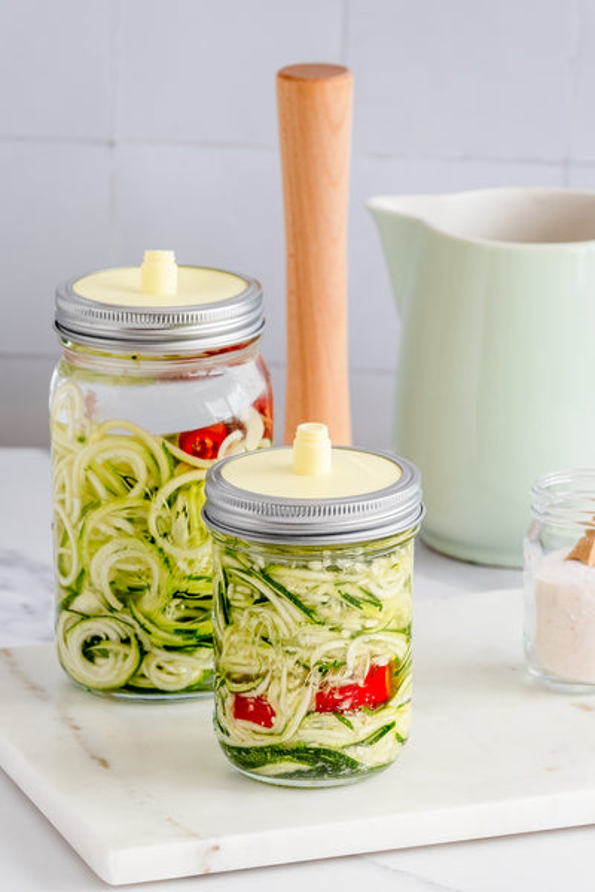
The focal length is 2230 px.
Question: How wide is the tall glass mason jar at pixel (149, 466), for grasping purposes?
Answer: 0.095 m

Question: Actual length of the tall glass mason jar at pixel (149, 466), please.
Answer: 0.197 m

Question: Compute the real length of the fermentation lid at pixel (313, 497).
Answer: 0.087 m

